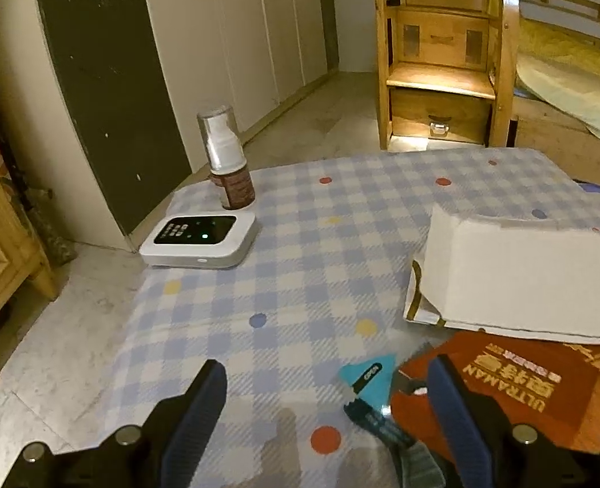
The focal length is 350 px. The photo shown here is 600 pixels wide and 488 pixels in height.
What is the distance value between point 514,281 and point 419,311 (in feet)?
0.202

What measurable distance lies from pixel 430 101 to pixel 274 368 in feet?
4.381

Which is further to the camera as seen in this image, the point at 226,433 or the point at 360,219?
the point at 360,219

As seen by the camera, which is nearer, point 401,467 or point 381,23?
point 401,467

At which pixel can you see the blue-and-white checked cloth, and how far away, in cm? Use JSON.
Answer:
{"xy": [305, 258], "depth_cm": 25.7}

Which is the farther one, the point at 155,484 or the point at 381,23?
the point at 381,23

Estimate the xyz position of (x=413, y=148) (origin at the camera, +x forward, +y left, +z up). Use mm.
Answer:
(1325, -444, 389)

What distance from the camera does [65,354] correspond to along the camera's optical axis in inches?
29.79

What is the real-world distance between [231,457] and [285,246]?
0.161m

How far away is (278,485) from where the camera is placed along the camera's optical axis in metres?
0.136

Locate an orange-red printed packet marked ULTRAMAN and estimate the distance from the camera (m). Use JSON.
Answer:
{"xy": [528, 390], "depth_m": 0.117}

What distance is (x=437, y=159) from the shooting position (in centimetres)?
35.4

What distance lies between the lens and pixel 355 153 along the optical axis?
133.6 centimetres

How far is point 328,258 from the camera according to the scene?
0.831ft

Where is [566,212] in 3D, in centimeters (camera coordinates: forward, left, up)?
(25.9, -24.6, 3.6)

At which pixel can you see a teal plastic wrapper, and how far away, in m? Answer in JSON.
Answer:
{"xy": [368, 376], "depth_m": 0.152}

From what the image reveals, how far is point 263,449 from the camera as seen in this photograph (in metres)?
0.151

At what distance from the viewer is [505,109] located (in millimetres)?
1027

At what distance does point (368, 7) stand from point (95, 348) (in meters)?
2.611

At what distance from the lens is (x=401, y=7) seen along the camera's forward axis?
123.0 centimetres
